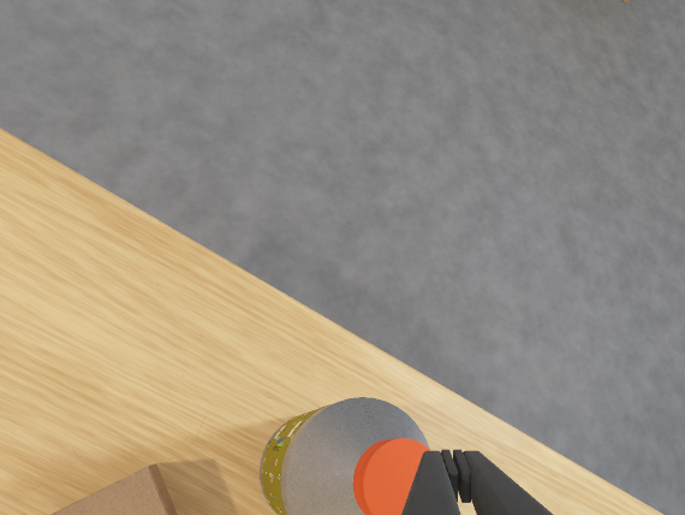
What's the forward offset of the bottle at pixel (343, 475) from the fingertips along the tool axis (millimetres)?
52
How far left/right must the TCP travel to sit in line with the bottle at pixel (343, 475) (millimetres)?
34 to the left
How far does pixel (43, 300) sit from the gripper fingertips (millimetres)?
272
Going 400 mm along the direction the fingers point: short of pixel (296, 336) still?
no
